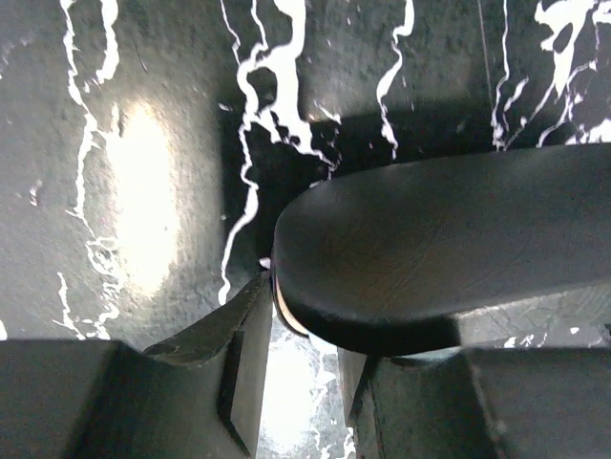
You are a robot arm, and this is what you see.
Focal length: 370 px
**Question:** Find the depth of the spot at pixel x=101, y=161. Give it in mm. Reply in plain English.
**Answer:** The camera is separated from the spot at pixel x=101, y=161 by 123 mm.

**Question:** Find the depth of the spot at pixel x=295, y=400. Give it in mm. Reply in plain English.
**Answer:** The camera is separated from the spot at pixel x=295, y=400 by 185 mm.

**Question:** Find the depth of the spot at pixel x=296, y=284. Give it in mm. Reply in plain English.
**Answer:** The camera is separated from the spot at pixel x=296, y=284 by 88 mm.

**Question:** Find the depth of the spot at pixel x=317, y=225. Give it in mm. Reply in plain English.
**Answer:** The camera is separated from the spot at pixel x=317, y=225 by 103 mm.

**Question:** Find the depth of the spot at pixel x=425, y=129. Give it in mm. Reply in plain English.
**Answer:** The camera is separated from the spot at pixel x=425, y=129 by 136 mm.

